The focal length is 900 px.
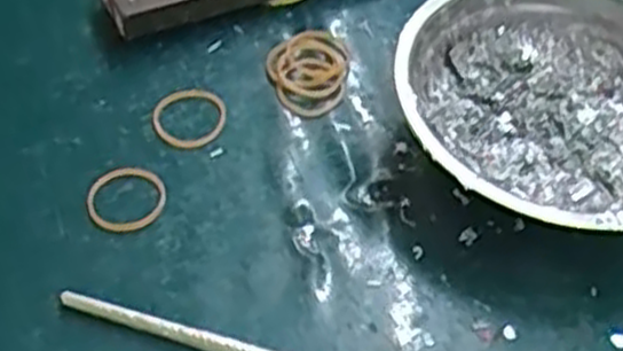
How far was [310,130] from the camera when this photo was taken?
1.222ft

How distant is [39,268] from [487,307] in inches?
6.47

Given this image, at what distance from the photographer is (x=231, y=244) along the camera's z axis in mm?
341

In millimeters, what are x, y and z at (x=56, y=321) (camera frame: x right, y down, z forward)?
(-90, 52, 320)

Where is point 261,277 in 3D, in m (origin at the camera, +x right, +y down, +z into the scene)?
(-0.018, 0.037, 0.334)

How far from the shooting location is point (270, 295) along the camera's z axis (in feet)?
1.080

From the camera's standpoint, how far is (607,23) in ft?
1.242

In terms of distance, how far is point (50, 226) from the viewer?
13.45 inches

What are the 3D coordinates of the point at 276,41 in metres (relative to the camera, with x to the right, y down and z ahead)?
(-0.016, -0.059, 0.401)

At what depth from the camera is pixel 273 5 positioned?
15.95 inches

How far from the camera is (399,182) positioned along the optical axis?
359 mm

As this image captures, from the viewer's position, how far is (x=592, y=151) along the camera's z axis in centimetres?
36.2

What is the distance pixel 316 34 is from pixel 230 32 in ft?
0.125

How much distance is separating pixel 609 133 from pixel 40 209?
0.747ft

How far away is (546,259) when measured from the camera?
341 millimetres

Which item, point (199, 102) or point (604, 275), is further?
point (199, 102)

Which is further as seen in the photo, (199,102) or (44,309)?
(199,102)

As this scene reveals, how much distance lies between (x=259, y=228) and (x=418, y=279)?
0.063 metres

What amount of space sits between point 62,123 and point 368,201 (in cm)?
13.1

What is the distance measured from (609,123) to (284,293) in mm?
152

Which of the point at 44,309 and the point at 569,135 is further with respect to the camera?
the point at 569,135
